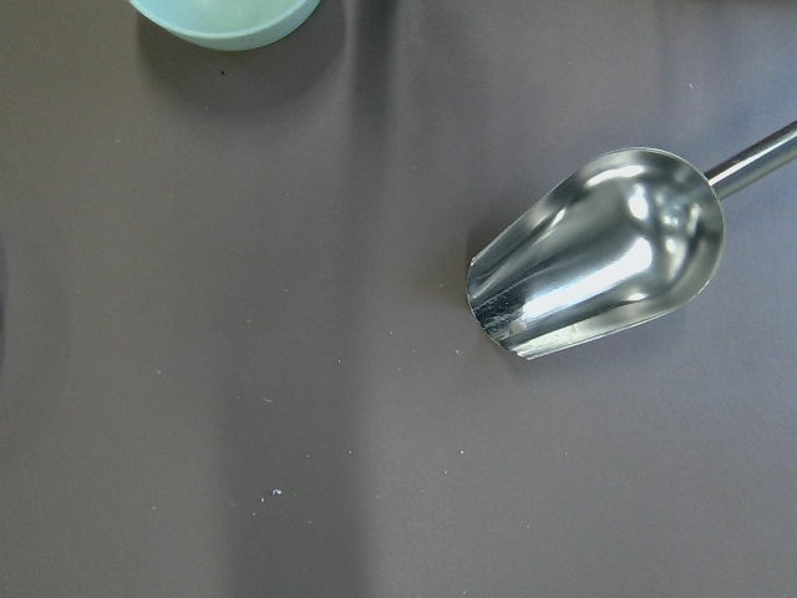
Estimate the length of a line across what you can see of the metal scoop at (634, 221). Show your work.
Actual span ≈ 9.7 cm
Edges: (612, 152), (665, 313)
Span in the image = √((665 - 612)² + (313 - 152)²) = 169 px
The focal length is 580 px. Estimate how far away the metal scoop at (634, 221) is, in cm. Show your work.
Distance from the camera = focal length · actual span / span in the image = 580 · 9.7 / 169 = 33.3 cm
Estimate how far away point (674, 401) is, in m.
0.359
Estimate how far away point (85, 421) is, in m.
0.366
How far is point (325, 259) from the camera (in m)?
0.367
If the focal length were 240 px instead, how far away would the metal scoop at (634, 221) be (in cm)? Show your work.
Distance from the camera = focal length · actual span / span in the image = 240 · 9.7 / 169 = 13.8 cm
